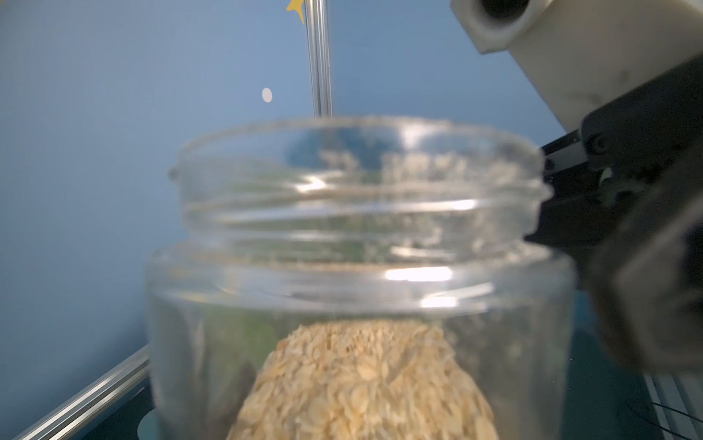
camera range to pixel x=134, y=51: 12.0 inches.
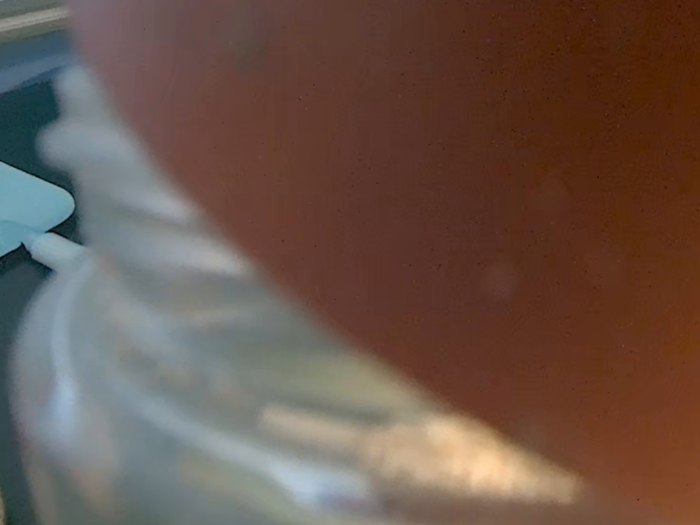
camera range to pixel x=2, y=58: 20.5 inches.
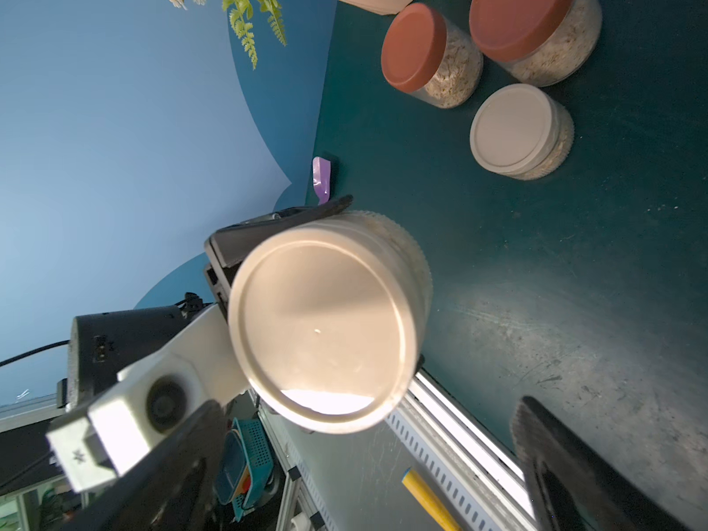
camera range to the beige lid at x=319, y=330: 4.7 inches.
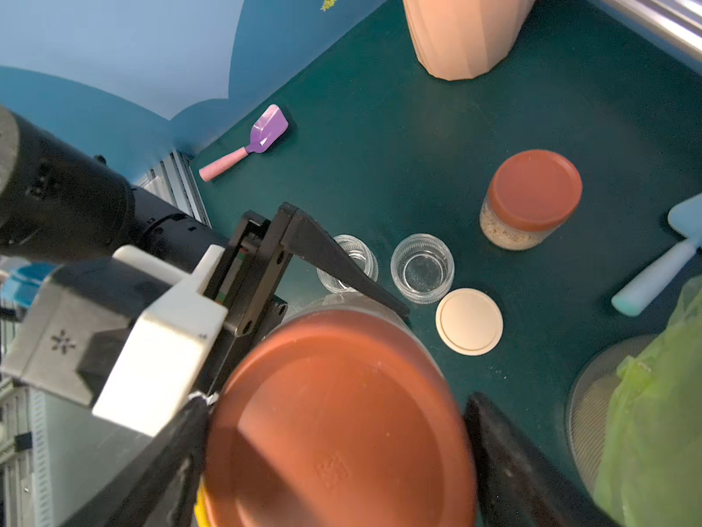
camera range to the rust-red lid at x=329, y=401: 3.1 inches.
